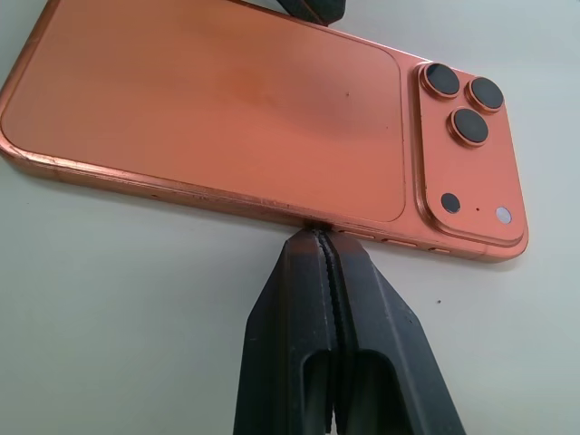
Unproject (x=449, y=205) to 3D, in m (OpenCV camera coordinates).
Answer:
(0.047, -0.003, 0.103)

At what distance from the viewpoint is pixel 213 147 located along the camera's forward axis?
9.4cm

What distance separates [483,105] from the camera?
0.394ft

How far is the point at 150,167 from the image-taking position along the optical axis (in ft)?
0.289

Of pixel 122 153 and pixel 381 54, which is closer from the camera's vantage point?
pixel 122 153

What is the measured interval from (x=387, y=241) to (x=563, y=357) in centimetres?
7.0

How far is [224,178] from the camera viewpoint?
9.2 centimetres

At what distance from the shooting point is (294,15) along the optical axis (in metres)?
0.125

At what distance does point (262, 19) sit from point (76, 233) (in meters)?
0.084

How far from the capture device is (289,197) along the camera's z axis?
0.094 m

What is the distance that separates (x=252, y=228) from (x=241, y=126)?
2.8 centimetres

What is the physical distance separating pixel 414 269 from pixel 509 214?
3.6 centimetres

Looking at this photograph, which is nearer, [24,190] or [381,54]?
[24,190]

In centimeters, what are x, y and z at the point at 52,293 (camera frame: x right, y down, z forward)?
(-5.5, 1.8, 8.4)

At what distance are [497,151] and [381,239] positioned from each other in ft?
0.177

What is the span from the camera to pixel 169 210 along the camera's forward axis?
0.301ft

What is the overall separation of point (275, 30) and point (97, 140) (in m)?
0.064

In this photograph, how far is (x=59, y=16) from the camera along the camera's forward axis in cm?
9.4

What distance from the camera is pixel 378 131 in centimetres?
11.0

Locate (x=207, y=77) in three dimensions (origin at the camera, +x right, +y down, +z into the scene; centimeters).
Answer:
(-2.2, -3.9, 10.0)
